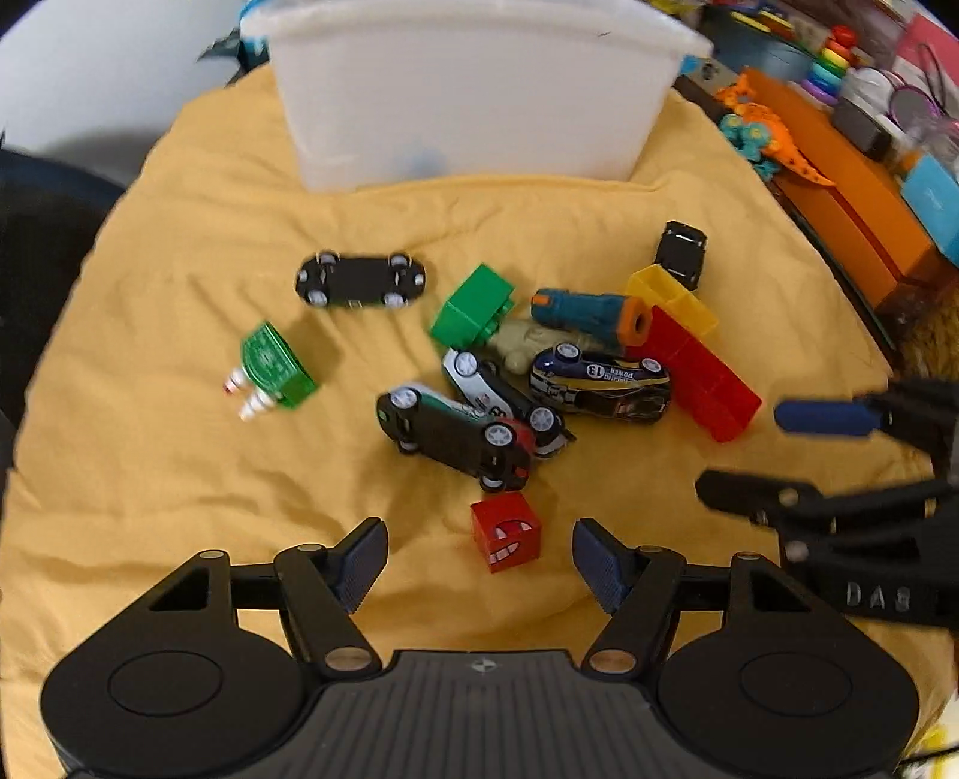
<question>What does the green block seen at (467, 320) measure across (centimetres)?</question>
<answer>2.4</answer>
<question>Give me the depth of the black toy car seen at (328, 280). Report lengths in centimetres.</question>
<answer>19.9</answer>
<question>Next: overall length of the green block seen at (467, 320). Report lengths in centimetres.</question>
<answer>3.9</answer>
